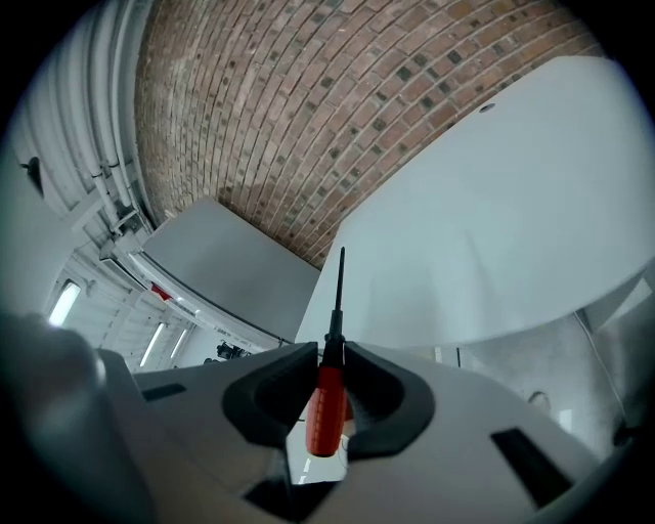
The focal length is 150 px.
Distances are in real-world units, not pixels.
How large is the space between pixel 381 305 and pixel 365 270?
114mm

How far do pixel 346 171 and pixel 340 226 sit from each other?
0.259 meters

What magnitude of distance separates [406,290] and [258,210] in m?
0.927

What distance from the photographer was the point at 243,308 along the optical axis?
2.169ft

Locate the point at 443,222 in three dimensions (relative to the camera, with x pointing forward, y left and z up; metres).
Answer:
(0.219, -0.191, 0.073)

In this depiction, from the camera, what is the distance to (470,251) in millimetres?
156

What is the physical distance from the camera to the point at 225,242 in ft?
2.406

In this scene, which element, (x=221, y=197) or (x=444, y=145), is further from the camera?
(x=221, y=197)

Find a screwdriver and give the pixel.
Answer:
(325, 410)

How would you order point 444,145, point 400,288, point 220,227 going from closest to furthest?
point 400,288, point 444,145, point 220,227

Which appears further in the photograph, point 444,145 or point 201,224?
point 201,224

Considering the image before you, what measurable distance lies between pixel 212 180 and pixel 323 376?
1.155 meters

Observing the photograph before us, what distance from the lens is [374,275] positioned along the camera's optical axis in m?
0.309

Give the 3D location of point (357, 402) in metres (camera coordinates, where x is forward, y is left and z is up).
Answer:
(0.082, -0.018, -0.091)

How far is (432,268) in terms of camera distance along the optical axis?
19.8cm

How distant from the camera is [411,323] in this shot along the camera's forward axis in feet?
0.586

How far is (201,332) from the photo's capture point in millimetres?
4609

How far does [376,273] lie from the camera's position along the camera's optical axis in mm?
306
